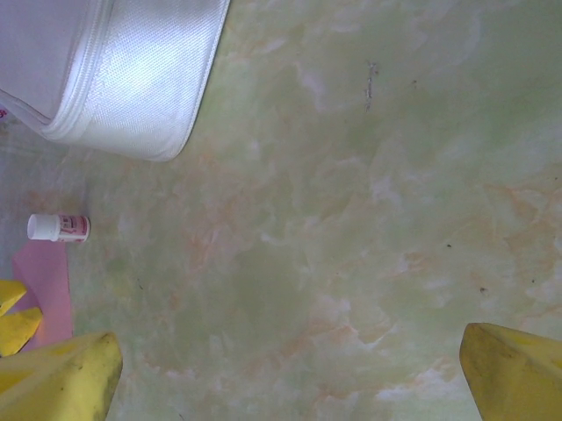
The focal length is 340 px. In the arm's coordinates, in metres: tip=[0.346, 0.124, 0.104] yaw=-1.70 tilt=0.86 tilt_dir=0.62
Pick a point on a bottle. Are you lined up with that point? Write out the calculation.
Bottle: at (67, 228)
Where the gripper would land if lowered straight down: (407, 307)
Offset right in the image ≈ -0.338 m
Offset up in the image ≈ 0.064 m
Image right, in the arm's axes = (cos(yaw), sin(yaw)) = (cos(-1.70), sin(-1.70)) = (-0.129, -0.992)
Image up, in the arm's axes = (-sin(yaw), cos(yaw)) = (0.992, -0.129)
Move = offset right × image right + offset up × image up = -0.338 × (-0.129, -0.992) + 0.064 × (0.992, -0.129) = (0.107, 0.327) m
New position = tip + move = (0.346, 0.124) + (0.107, 0.327) = (0.453, 0.451) m
Length of the move = √(0.107² + 0.327²) = 0.344 m
Lined up (within 0.02 m)? 0.344 ≥ 0.02, so no
